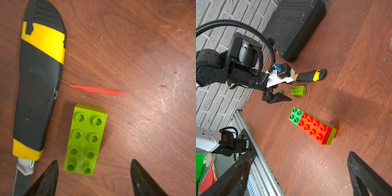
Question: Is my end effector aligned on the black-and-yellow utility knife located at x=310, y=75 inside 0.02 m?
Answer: no

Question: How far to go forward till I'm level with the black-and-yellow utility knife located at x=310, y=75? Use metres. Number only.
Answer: 0.333

